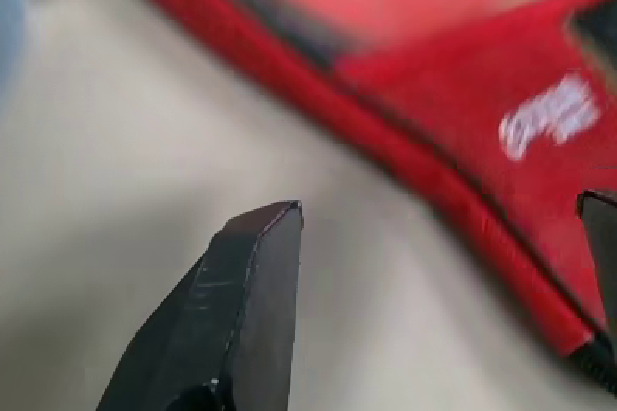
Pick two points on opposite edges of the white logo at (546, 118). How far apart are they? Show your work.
True size ≈ 1.7 cm
Endpoints: (533, 98), (562, 144)
Size in the image = √((562 − 533)² + (144 − 98)²) = 54 px
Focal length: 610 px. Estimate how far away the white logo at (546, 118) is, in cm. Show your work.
Distance from the camera = focal length × true size / size in the image = 610 × 1.7 / 54 = 19.2 cm
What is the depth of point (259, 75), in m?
0.16
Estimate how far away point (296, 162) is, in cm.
15.0
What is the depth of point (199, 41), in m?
0.15
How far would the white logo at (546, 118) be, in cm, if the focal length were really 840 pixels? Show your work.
Distance from the camera = focal length × true size / size in the image = 840 × 1.7 / 54 = 26.4 cm
